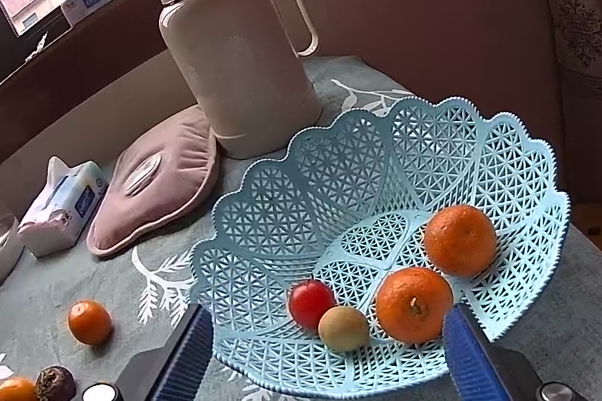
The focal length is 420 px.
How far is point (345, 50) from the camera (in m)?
0.687
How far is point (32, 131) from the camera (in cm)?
58.8
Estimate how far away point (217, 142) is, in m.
0.470
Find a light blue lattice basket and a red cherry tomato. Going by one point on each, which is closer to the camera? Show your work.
Light blue lattice basket: pixel (342, 210), depth: about 30.9 cm
Red cherry tomato: pixel (312, 298), depth: about 23.5 cm
Comparison: 23.5 < 30.9
Closer: red cherry tomato
